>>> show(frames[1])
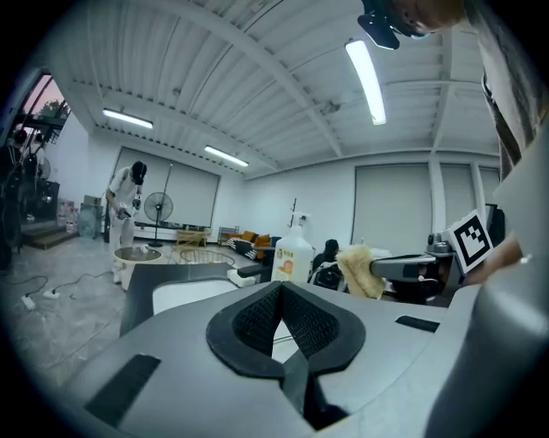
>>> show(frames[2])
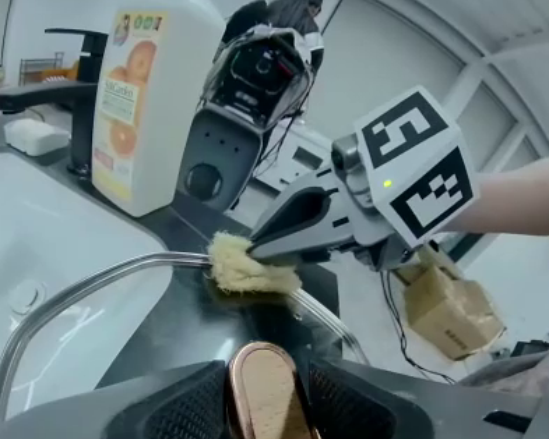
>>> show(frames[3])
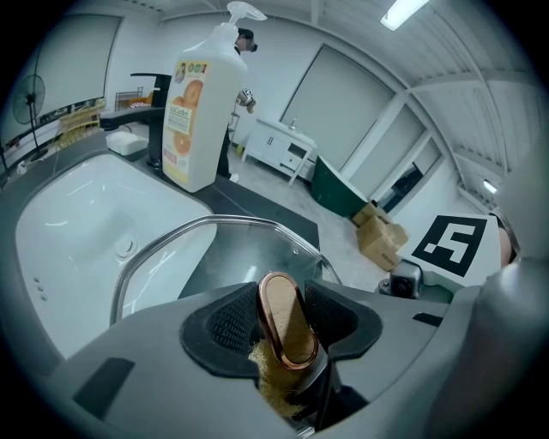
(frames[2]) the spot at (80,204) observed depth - 0.20 m
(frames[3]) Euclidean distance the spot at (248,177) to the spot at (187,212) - 1.86 m
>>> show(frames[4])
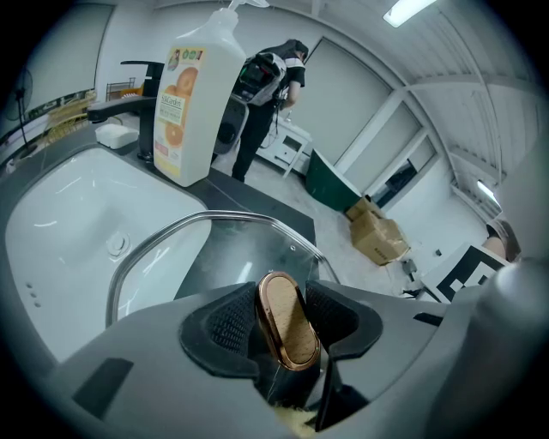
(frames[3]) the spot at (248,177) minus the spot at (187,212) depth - 1.72 m
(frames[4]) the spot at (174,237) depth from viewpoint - 0.13 m
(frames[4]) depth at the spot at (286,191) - 2.07 m
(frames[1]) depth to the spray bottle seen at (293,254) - 0.33 m
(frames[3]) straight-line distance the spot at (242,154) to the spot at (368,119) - 2.59 m
